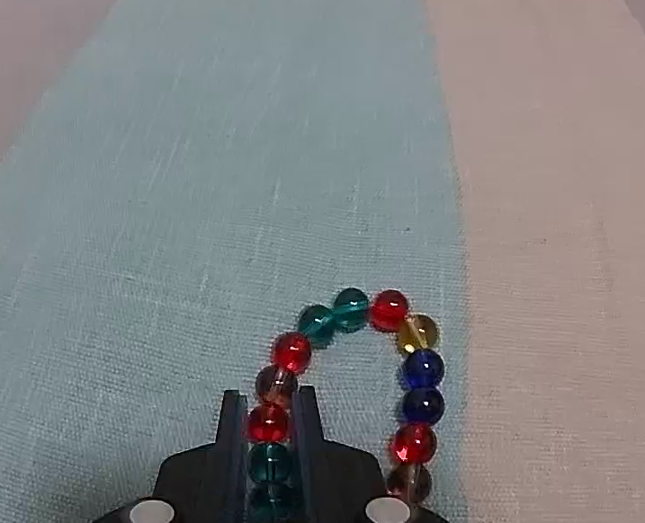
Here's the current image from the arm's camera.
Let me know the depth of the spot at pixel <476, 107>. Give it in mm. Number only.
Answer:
196
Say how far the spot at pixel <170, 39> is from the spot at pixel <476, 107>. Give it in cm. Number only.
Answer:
12.3
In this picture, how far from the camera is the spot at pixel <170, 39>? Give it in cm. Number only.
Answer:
20.6
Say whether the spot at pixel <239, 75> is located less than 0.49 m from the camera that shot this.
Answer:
yes
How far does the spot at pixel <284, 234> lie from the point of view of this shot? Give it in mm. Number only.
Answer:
150
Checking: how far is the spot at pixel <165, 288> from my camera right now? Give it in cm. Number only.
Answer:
13.6
